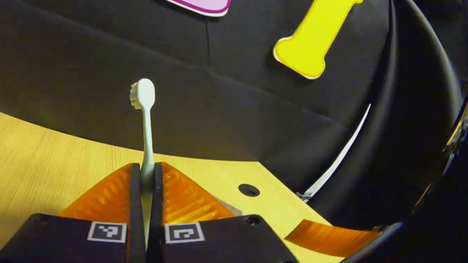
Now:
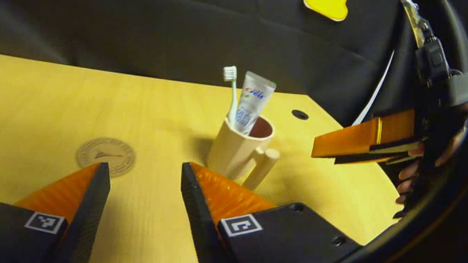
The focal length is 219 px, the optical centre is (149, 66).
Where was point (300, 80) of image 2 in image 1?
[253, 146]
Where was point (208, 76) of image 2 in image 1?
[131, 141]
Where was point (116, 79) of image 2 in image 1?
[5, 126]
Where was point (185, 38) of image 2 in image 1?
[96, 86]
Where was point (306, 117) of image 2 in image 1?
[257, 193]
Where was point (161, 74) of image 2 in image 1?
[64, 128]
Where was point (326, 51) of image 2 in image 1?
[292, 113]
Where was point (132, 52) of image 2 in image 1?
[27, 94]
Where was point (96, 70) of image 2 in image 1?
out of view
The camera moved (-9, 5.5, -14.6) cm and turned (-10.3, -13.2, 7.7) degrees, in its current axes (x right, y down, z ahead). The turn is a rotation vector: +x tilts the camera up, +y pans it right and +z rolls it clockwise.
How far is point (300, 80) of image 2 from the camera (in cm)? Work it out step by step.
Same point in image 1: (253, 146)
Lens distortion: too large to triangulate
Estimated depth: about 57.9 cm
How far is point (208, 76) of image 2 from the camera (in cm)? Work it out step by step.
Same point in image 1: (131, 141)
Lens distortion: too large to triangulate
Estimated depth: about 59.5 cm
